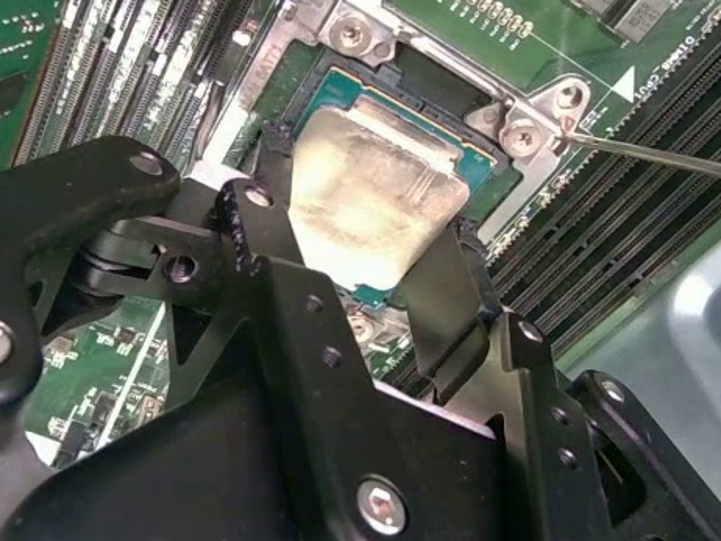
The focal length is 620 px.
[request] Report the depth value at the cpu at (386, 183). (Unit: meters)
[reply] The depth is 0.143 m.
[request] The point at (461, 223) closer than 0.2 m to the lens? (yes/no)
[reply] Yes.
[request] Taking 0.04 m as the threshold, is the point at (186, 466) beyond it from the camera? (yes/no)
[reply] Yes.
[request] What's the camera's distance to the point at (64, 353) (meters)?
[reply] 0.189 m.
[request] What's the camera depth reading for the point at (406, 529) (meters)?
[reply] Looks like 0.063 m.
